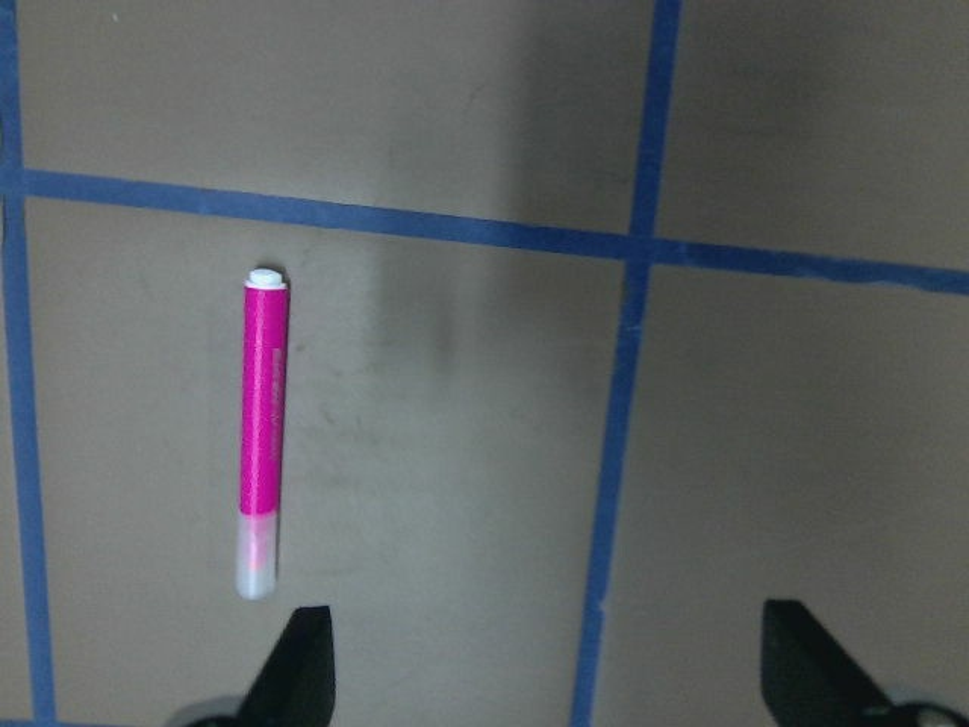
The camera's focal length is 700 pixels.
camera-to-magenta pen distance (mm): 262
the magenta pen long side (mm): 138
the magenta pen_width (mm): 15
